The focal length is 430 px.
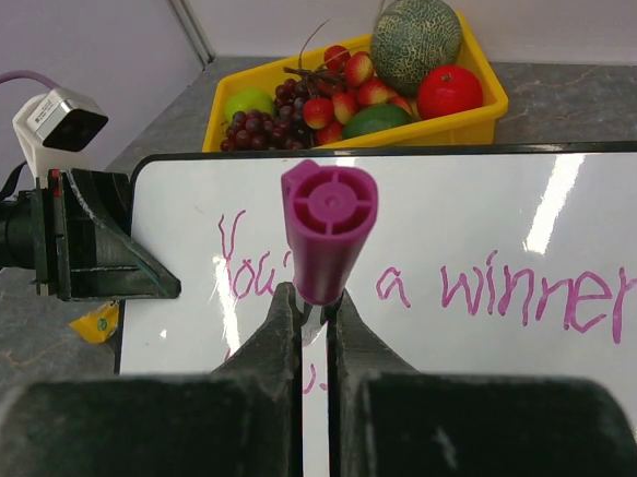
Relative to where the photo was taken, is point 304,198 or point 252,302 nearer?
point 304,198

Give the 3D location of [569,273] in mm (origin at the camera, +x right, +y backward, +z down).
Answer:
(133, -222, 18)

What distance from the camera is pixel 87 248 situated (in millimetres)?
328

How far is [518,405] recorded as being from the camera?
0.118 feet

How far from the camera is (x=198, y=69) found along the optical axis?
0.936 m

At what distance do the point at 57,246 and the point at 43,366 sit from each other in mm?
260

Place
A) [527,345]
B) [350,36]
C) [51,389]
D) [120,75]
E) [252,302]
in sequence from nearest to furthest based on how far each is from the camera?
[51,389] < [527,345] < [252,302] < [350,36] < [120,75]

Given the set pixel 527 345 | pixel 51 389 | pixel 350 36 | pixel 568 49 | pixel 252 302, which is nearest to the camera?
pixel 51 389

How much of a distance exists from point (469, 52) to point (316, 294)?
21.40 inches

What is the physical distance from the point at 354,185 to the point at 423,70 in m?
0.525

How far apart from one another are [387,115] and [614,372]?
1.206 ft

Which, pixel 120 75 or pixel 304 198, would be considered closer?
pixel 304 198

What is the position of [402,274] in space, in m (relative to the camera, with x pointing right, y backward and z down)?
(0.051, -0.257, 0.022)

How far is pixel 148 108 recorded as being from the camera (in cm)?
85.2

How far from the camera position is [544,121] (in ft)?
1.667

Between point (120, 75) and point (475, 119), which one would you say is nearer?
point (475, 119)

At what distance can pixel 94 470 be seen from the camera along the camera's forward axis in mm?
33

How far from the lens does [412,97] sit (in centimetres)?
57.7

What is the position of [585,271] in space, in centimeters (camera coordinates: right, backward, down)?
(13.9, -22.0, 1.7)

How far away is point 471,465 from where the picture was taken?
33 mm

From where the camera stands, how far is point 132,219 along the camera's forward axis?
34.8 centimetres

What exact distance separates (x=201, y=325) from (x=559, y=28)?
23.28 inches

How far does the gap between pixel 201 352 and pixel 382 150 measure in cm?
19.2
